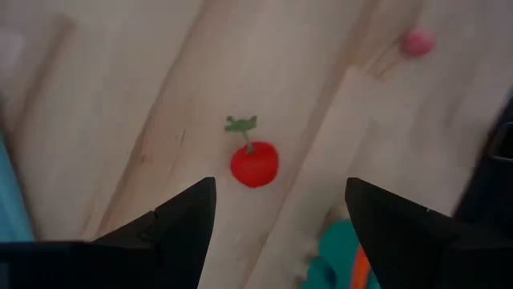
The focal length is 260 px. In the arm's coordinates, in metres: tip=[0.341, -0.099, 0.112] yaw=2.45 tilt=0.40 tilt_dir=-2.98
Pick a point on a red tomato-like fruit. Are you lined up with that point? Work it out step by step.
Red tomato-like fruit: pixel (253, 165)
Going straight down, the gripper lands at: (239, 165)
Gap right in the picture ≈ 0.011 m
Gap up in the picture ≈ 0.000 m
Picture right, in the arm's axes = (cos(yaw), sin(yaw)) = (cos(2.45), sin(2.45)) = (-0.770, 0.638)
Picture up, in the arm's axes = (-sin(yaw), cos(yaw)) = (-0.638, -0.770)
Move = gap right · picture right + gap up · picture up = 0.011 · (-0.770, 0.638) + 0.000 · (-0.638, -0.770) = (-0.008, 0.007) m
Goal = tip + move = (0.341, -0.099) + (-0.008, 0.007) = (0.333, -0.092) m
Length of the move = √((-0.008)² + 0.007²) = 0.011 m
Lined up (within 0.02 m)? 0.011 < 0.02, so yes
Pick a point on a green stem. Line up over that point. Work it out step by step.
Green stem: pixel (250, 145)
Going straight down, the gripper lands at: (239, 165)
Gap right in the picture ≈ 0.009 m
Gap up in the picture ≈ 0.015 m
Picture right, in the arm's axes = (cos(yaw), sin(yaw)) = (cos(2.45), sin(2.45)) = (-0.770, 0.638)
Picture up, in the arm's axes = (-sin(yaw), cos(yaw)) = (-0.638, -0.770)
Move = gap right · picture right + gap up · picture up = 0.009 · (-0.770, 0.638) + 0.015 · (-0.638, -0.770) = (-0.017, -0.006) m
Goal = tip + move = (0.341, -0.099) + (-0.017, -0.006) = (0.324, -0.105) m
Length of the move = √((-0.017)² + (-0.006)²) = 0.018 m
Lined up before moving (within 0.02 m)? 0.018 < 0.02, so yes
